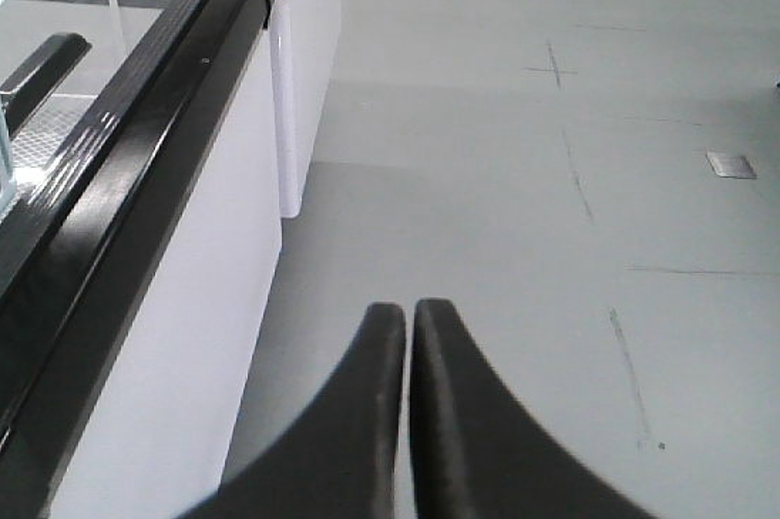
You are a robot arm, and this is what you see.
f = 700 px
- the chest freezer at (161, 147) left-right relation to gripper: left
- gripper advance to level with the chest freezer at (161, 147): 38.3 cm
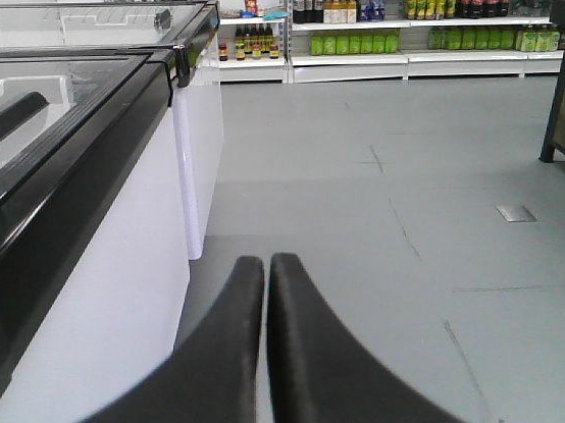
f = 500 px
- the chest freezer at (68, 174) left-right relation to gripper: left
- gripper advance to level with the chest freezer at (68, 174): 31.0 cm
